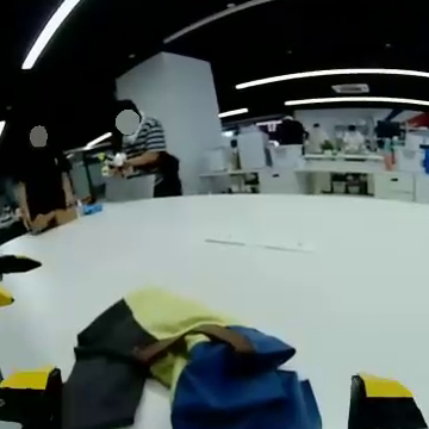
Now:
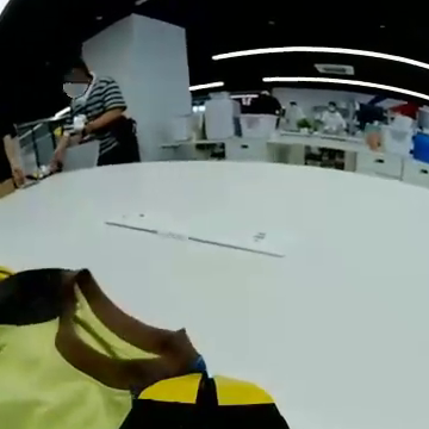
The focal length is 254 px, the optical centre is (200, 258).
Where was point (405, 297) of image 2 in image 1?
[371, 266]
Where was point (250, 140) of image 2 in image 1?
[280, 169]
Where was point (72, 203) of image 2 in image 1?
[160, 228]
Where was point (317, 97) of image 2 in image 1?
[338, 116]
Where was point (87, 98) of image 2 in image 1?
[136, 137]
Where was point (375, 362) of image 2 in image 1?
[351, 287]
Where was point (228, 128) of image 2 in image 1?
[259, 159]
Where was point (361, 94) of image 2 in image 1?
[378, 109]
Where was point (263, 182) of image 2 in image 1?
[297, 212]
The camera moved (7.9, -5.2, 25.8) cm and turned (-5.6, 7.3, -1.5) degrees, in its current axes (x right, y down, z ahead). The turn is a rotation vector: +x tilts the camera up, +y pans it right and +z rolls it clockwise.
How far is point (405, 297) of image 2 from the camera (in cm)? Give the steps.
In image 1: (371, 266)
Lens distortion: too large to triangulate
Depth ≈ 17.0 cm
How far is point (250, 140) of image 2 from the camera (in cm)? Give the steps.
In image 1: (280, 169)
Lens distortion: too large to triangulate
Depth ≈ 202.5 cm
